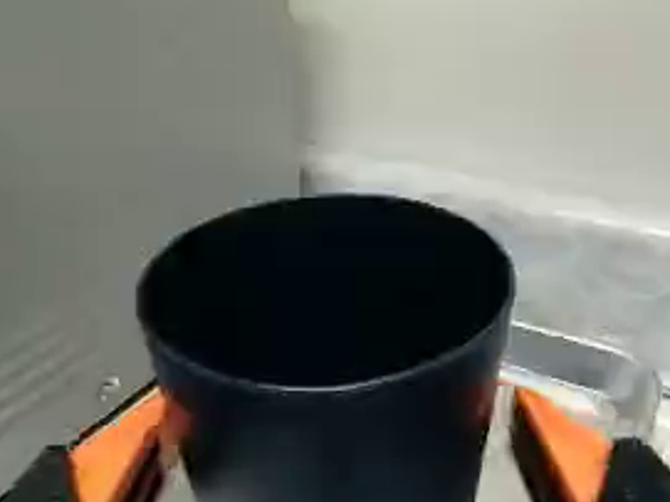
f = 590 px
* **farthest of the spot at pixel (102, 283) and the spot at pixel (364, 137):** spot at pixel (364, 137)
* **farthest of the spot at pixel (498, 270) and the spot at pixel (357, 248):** spot at pixel (357, 248)
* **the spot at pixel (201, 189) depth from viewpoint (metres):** 0.32
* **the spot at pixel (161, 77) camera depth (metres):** 0.28
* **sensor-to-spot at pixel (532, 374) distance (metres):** 0.36
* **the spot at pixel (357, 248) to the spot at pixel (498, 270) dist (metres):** 0.05
